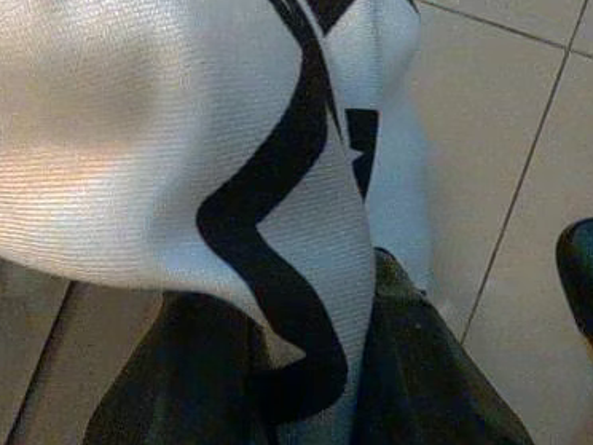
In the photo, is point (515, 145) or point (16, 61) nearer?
point (16, 61)

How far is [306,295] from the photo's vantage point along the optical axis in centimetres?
6.7

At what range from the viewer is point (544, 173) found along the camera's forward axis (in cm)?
59.1

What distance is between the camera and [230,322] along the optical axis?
0.223 ft

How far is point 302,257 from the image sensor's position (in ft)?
0.217

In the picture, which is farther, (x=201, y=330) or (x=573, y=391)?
(x=573, y=391)

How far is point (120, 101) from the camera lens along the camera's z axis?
0.190ft

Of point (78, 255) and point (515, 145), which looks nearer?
point (78, 255)

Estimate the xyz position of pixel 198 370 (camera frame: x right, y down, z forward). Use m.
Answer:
(-0.010, 0.015, 0.063)

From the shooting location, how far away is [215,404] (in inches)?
2.40

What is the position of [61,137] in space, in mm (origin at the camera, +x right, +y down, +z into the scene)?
(-22, -8, 60)

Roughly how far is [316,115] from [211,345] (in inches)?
1.01

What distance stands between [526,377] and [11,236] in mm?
592

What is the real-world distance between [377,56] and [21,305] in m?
0.221

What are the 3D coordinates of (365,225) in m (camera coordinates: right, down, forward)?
(0.007, 0.000, 0.072)

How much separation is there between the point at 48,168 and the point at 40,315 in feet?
0.824

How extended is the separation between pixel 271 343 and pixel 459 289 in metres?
0.545

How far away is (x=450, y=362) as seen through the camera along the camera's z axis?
0.068 metres

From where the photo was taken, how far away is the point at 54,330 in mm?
315

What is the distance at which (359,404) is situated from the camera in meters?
0.072
